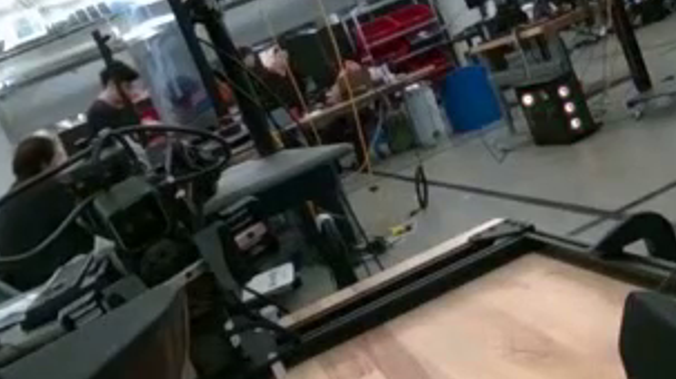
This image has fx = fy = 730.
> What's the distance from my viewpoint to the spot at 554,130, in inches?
The camera is 196.0 inches from the spot at 554,130.
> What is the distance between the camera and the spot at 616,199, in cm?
Approximately 339.7 centimeters.
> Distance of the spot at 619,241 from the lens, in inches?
I'd estimate 26.6 inches.
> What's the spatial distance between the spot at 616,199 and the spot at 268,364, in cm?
They're about 298.4 centimeters apart.
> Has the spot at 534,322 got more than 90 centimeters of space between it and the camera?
no
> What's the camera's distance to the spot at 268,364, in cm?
About 75.6 centimeters.
